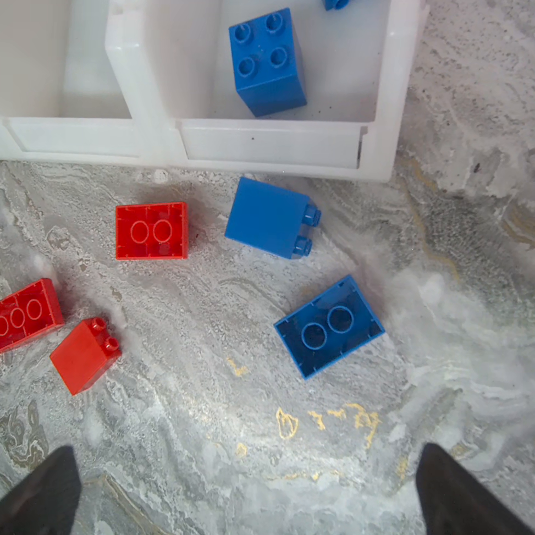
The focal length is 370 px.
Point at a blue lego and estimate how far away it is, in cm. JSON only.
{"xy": [276, 216], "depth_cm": 19.1}
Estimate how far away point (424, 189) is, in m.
0.20
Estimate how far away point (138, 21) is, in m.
0.16
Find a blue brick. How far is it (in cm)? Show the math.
Pixel: (335, 324)
Edge pixels: (289, 352), (367, 303)
Size in the image = √((367 - 289)² + (352 - 303)²) = 92 px
Actual size ≈ 4.7 cm
Distance from the camera = focal length × actual size / size in the image = 370 × 4.7 / 92 = 18.9 cm
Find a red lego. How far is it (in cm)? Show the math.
Pixel: (27, 314)
Edge pixels: (10, 295), (30, 339)
Size in the image = √((30 - 10)² + (339 - 295)²) = 48 px
Actual size ≈ 3.3 cm
Distance from the camera = focal length × actual size / size in the image = 370 × 3.3 / 48 = 25.4 cm
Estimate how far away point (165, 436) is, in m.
0.24
